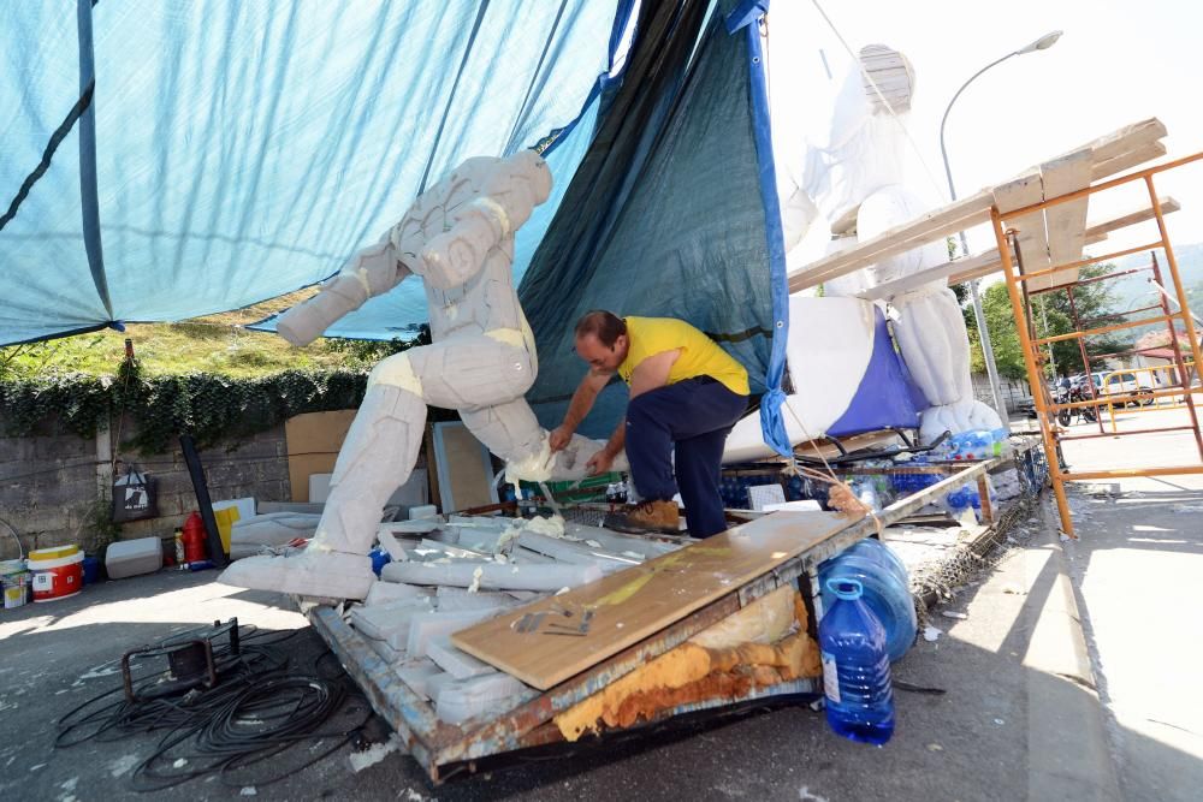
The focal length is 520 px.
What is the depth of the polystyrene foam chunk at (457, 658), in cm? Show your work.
Endpoints: (428, 646), (496, 672)
Actual size ≈ 16.8 cm
Apparent size = √((496 - 428)² + (672 - 646)²) = 73 px
Depth = focal length × actual size / apparent size = 520 × 16.8 / 73 = 119.7 cm
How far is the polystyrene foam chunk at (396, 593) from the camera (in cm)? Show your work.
Endpoints: (364, 602), (429, 591)
Actual size ≈ 25.1 cm
Apparent size = √((429 - 364)² + (602 - 591)²) = 66 px
Depth = focal length × actual size / apparent size = 520 × 25.1 / 66 = 197.8 cm
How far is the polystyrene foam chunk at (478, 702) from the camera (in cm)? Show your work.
Endpoints: (437, 715), (533, 690)
Actual size ≈ 19.1 cm
Apparent size = √((533 - 437)² + (715 - 690)²) = 99 px
Depth = focal length × actual size / apparent size = 520 × 19.1 / 99 = 100.3 cm
